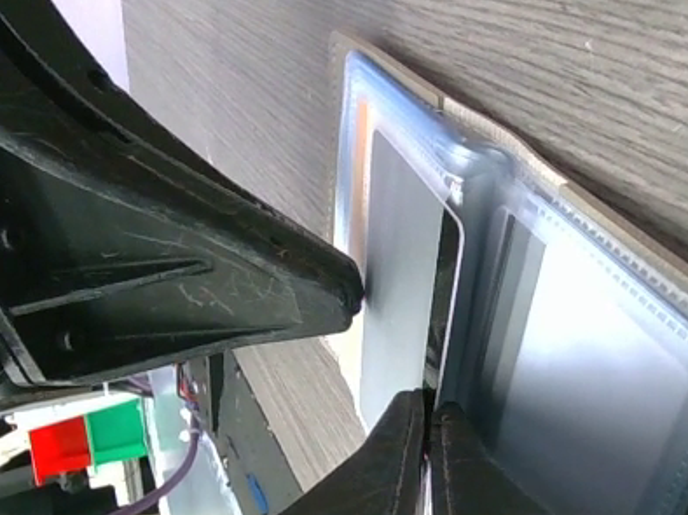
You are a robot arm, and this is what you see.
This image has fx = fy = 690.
Question: From the camera's view, the space between the grey card near x=399, y=259 and the sleeves near x=612, y=381 lies on which side of the sleeves near x=612, y=381, right or left?
[1] left
[2] right
Answer: 1

Question: If the image is given a quarter turn clockwise, would the sleeves near x=612, y=381 end up above or below the grey card near x=399, y=259?
[1] above
[2] below
Answer: 2

Question: Were the photo printed and hung upside down on a wall, which of the grey card near x=399, y=259 or the sleeves near x=612, y=381 would be seen nearer the ceiling?
[1] the grey card
[2] the sleeves
Answer: 2

